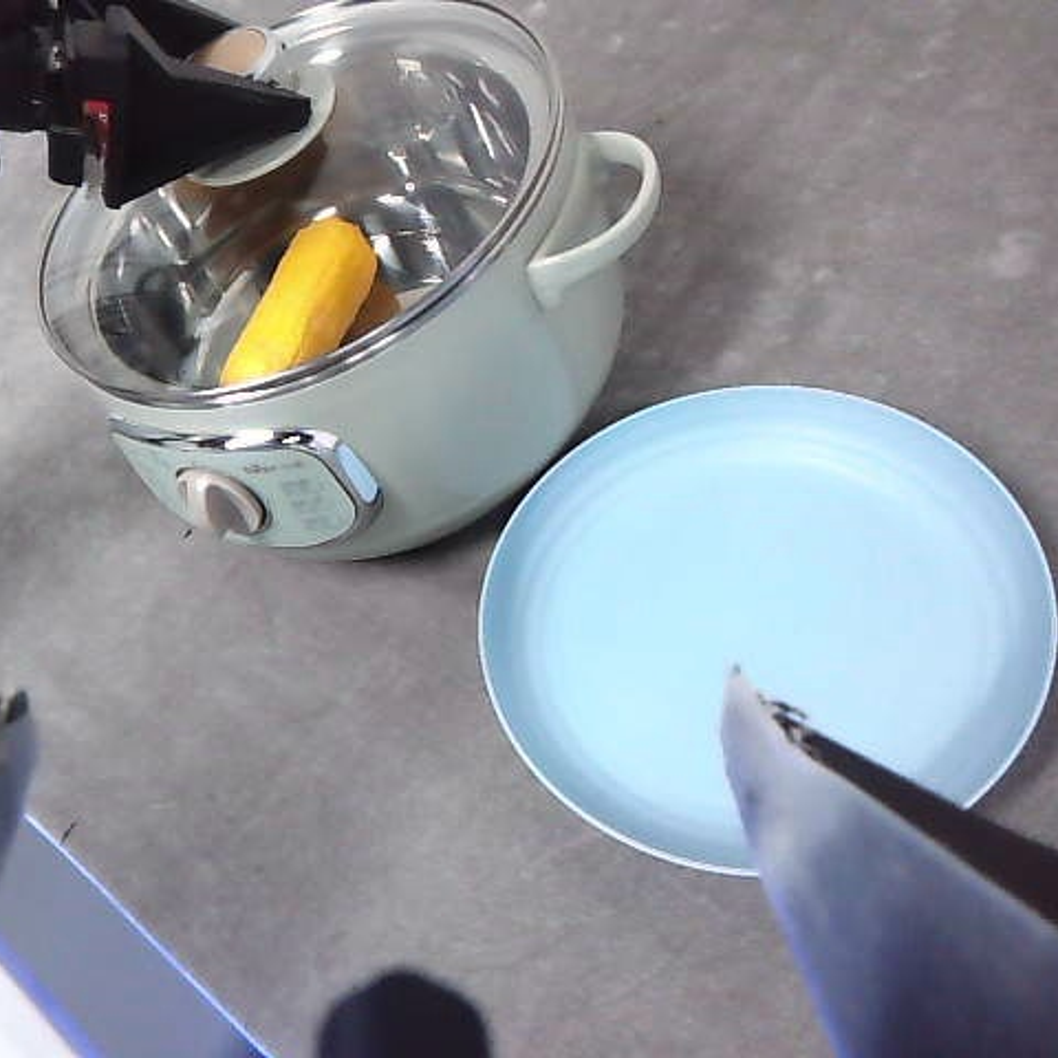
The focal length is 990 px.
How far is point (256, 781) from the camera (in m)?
0.431
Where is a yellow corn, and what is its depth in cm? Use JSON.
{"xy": [322, 276], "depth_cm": 46.2}
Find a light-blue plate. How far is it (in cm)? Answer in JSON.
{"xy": [803, 538], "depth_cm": 39.5}
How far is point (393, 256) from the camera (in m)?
0.525
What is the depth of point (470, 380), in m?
0.378
